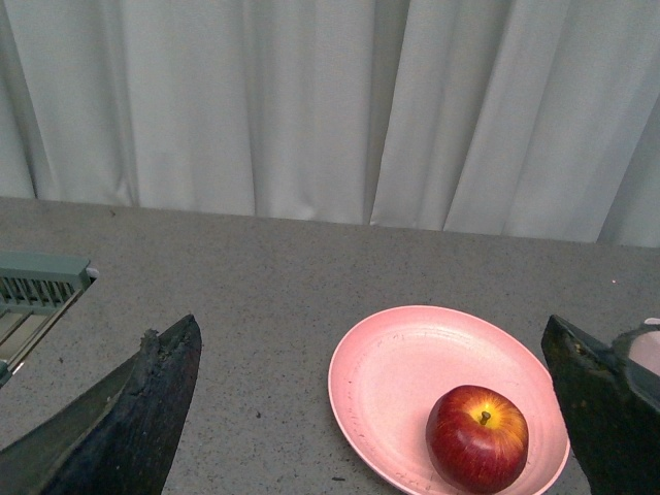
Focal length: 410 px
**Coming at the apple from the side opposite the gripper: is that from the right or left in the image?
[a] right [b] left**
[a]

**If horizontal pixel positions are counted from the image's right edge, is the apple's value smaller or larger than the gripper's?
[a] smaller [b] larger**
[a]

